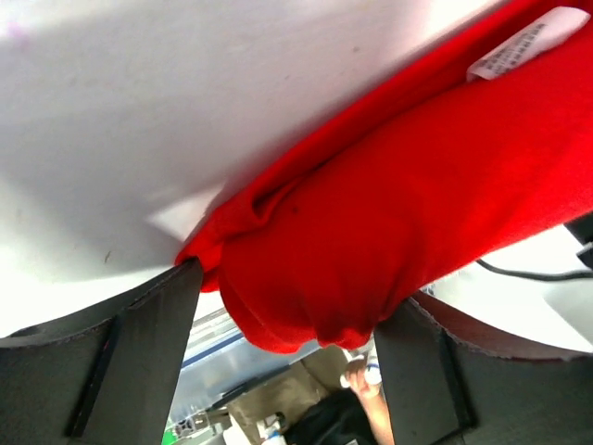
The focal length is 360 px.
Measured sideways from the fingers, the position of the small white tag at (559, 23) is 0.085 m right.
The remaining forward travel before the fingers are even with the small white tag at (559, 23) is 0.035 m.
